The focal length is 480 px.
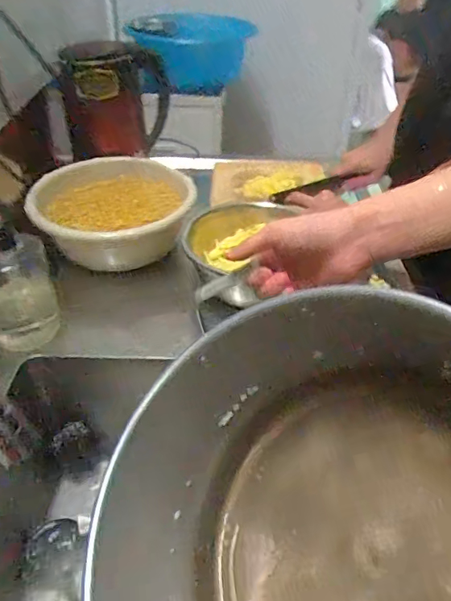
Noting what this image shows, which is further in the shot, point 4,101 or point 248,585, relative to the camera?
point 4,101

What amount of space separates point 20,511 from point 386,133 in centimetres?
88.7

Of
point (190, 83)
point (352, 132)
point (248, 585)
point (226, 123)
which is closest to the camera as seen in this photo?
point (248, 585)

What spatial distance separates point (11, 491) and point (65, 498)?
78 mm

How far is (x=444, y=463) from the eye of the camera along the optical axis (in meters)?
0.462

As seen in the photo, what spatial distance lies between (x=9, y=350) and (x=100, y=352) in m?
0.124

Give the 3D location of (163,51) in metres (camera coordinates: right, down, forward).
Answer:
(-0.146, -0.588, 1.129)

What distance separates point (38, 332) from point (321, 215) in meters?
0.440

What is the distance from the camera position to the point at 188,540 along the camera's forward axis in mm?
520

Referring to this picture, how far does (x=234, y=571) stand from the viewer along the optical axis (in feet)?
1.649

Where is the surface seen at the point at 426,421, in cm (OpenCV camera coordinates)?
(20.2, 12.2, 48.0)

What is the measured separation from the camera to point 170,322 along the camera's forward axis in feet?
2.322

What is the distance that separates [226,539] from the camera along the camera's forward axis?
518 mm

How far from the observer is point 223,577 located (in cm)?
50.1

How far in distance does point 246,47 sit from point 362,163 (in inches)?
28.01

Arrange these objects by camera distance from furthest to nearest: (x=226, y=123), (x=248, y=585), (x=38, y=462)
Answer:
(x=226, y=123)
(x=38, y=462)
(x=248, y=585)

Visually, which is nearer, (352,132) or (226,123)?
(226,123)

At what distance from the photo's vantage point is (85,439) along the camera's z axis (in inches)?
28.97

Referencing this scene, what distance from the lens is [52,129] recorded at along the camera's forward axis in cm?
94.1

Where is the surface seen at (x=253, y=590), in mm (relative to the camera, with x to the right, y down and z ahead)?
(29, 297, 490)

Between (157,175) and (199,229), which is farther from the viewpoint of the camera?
(157,175)

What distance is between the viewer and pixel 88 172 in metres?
0.860

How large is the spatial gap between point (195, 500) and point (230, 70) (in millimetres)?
1236
